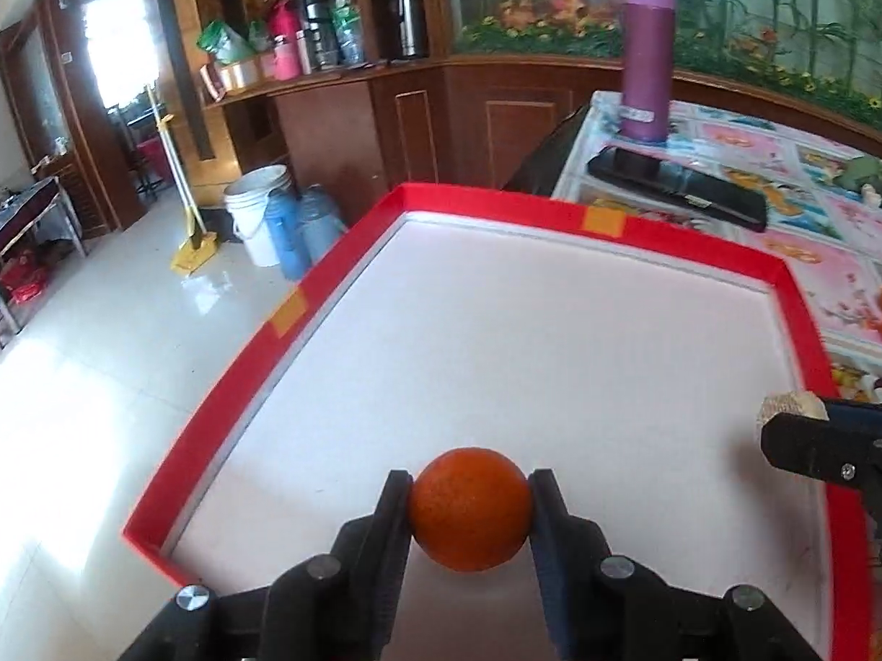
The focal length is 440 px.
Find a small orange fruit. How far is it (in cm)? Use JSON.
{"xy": [468, 507], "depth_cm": 10.1}
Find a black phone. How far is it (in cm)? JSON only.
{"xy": [637, 172], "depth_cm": 34.8}
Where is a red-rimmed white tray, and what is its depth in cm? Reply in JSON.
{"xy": [616, 351], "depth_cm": 20.5}
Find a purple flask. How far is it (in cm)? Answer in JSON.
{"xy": [648, 110], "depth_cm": 42.5}
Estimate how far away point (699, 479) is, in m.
0.157
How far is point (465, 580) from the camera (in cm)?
13.7
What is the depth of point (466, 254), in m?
0.262
